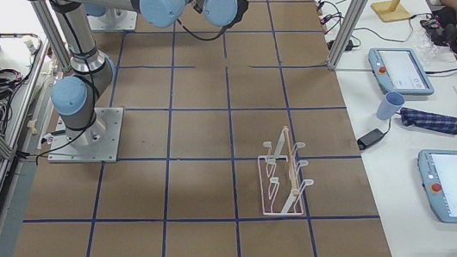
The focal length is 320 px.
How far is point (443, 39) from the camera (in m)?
1.58
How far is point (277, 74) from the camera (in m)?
1.40
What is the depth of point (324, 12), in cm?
172.7
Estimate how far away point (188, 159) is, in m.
1.18
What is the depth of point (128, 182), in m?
1.14
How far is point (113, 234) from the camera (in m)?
1.04
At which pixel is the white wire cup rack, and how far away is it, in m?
(281, 188), 1.115 m
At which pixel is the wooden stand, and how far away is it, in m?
(391, 10), 1.710 m
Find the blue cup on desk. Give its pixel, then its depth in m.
(393, 101), 1.309 m
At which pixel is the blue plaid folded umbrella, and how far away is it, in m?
(410, 116), 1.329 m
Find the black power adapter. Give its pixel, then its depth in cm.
(366, 141), 128.2 cm
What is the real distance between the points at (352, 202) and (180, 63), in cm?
91.9
